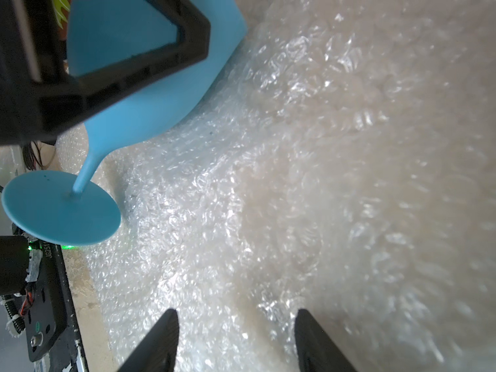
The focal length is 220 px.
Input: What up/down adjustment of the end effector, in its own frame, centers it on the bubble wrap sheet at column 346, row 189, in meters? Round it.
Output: Up 0.04 m
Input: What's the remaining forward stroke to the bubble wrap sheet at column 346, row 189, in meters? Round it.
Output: 0.03 m
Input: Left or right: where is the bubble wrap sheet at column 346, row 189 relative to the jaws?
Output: Right
